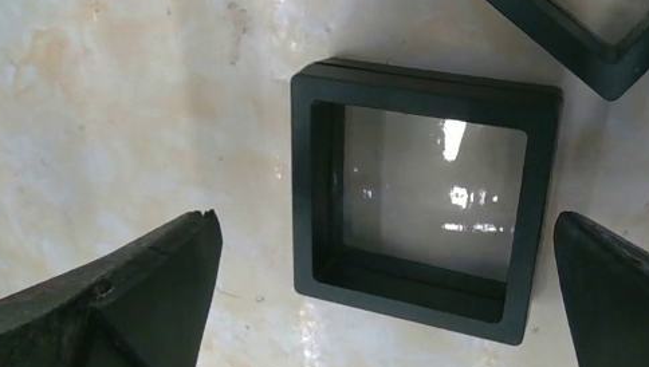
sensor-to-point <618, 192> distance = 15 centimetres.
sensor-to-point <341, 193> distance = 18 centimetres.
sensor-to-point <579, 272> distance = 12 centimetres.
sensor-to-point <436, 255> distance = 18 centimetres.
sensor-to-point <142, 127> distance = 21 centimetres.
